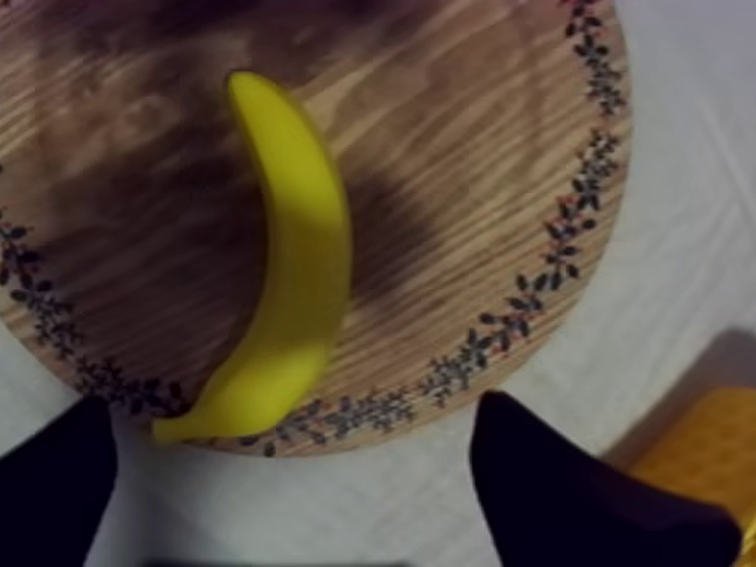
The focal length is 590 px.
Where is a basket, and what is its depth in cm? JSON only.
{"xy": [714, 454], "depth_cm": 24.4}
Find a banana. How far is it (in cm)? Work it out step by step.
Pixel: (299, 272)
Edge pixels: (235, 436), (305, 112)
Size in the image = √((305 - 235)² + (436 - 112)²) = 331 px
Actual size ≈ 12.4 cm
Distance = focal length · actual size / size in the image = 590 · 12.4 / 331 = 22.1 cm
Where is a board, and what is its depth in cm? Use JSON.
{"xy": [95, 181], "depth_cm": 21.7}
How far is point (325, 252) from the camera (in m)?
0.202
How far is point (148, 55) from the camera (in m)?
0.209
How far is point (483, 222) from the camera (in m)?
0.242
